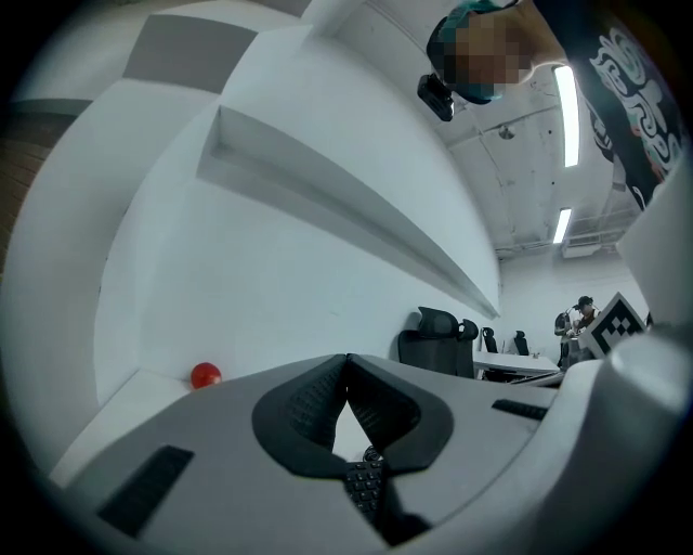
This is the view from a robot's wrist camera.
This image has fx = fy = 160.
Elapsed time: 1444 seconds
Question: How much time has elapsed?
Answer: The elapsed time is 1444 seconds.

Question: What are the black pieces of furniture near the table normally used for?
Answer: Sitting on

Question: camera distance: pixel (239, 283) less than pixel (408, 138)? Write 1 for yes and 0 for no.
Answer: 1

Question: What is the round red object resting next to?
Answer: The white wall

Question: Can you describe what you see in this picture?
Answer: A gripper with black fingers is in a white-walled room with a red ball-like object, black office chairs, a table and people in view.

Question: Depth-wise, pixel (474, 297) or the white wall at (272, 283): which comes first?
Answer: the white wall at (272, 283)

